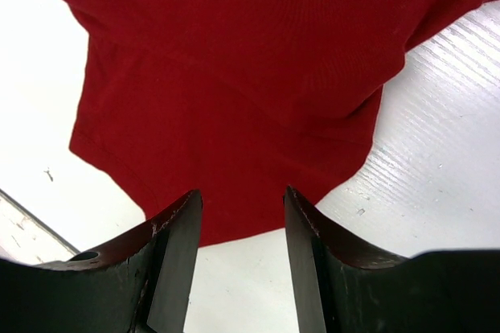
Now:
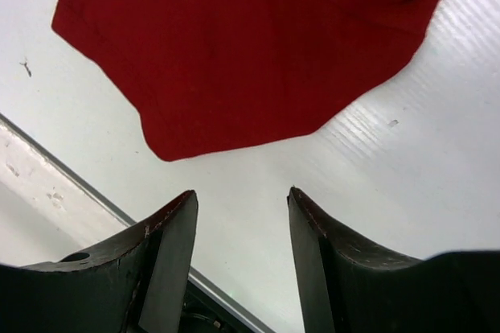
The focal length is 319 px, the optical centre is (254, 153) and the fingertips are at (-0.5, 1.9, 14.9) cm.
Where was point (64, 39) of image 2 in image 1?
[79, 156]
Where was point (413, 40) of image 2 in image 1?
[361, 149]
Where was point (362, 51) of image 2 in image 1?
[319, 158]
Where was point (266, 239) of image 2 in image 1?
[260, 309]
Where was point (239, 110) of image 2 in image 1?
[226, 208]
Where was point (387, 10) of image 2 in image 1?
[334, 127]
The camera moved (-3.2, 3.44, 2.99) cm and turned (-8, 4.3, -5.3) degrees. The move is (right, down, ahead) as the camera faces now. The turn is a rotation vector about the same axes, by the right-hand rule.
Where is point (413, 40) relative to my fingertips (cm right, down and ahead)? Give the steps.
In image 1: (361, 149)
Lens distortion: small
Corrected for the turn = (361, 149) rotated by (8, -4.3, 5.3) degrees = (338, 113)
Disparity in x = 338 - 413 = -75 px
Pixels from centre = 338 - 254 = 84 px
Depth = (focal length * move right - pixels from centre * move ahead) / disparity = (319 * (-3.2) - 84 * 2.99) / (-75) = (-1020.8 - 251.16) / (-75) = -1271.96 / (-75) = 17.0 cm
Right of the camera: about 8.7 cm
Down from the camera: about -6.1 cm
Offset = (right, down, depth) - fingertips = (8.7, -6.1, 17.0) - (-0.5, 1.9, 14.9) = (9.2, -8.0, 2.1) cm
Between the fingers? no
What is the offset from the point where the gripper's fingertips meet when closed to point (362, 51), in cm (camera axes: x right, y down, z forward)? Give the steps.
In image 1: (319, 158)
Lens distortion: small
Corrected for the turn = (319, 158) rotated by (8, -4.3, 5.3) degrees = (296, 118)
Disparity in y = 118 - 51 = 67 px
Pixels from centre = 118 - 153 = -35 px
Depth = (focal length * move down - pixels from centre * move ahead) / disparity = (319 * 3.44 - (-35) * 2.99) / 67 = (1097.36 - (-104.65)) / 67 = 1202.01 / 67 = 17.9 cm
Right of the camera = (x - centre x) * depth / focal length = (362 - 254) * 17.9 / 319 = 6.1 cm
Down from the camera = (y - centre y) * depth / focal length = (51 - 153) * 17.9 / 319 = -5.7 cm
Offset = (right, down, depth) - fingertips = (6.1, -5.7, 17.9) - (-0.5, 1.9, 14.9) = (6.6, -7.6, 3.0) cm
Between the fingers? no
